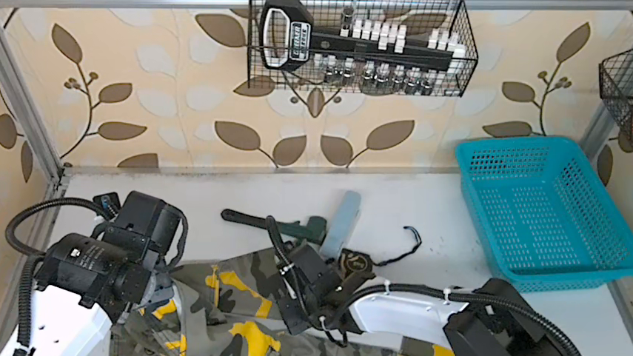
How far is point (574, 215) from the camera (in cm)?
112.7
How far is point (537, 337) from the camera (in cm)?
57.0
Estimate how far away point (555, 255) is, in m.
1.08
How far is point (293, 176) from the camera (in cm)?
124.4
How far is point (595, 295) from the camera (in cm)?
102.0
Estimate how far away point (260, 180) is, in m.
1.22
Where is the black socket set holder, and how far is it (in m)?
(291, 34), 0.859 m
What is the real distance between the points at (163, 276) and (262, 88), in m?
0.58
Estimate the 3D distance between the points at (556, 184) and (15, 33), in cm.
112.9
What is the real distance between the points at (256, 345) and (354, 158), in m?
0.55
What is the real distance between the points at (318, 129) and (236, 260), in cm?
33.9
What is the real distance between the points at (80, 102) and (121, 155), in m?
0.16
